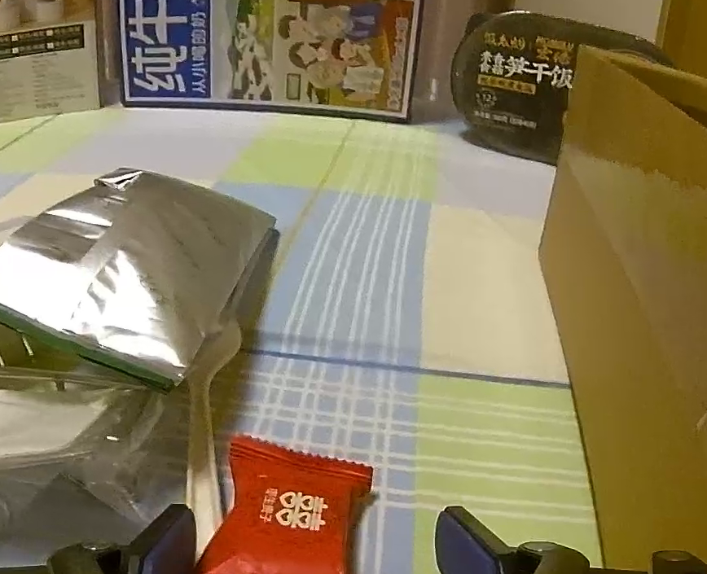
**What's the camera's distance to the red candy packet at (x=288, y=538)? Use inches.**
5.9 inches

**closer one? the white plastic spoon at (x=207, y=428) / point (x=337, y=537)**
Point (x=337, y=537)

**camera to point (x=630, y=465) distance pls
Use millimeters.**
168 millimeters

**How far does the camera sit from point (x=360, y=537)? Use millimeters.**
177 millimeters

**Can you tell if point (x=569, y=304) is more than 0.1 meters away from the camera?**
Yes

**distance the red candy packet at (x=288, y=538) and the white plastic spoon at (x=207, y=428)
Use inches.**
2.3 inches

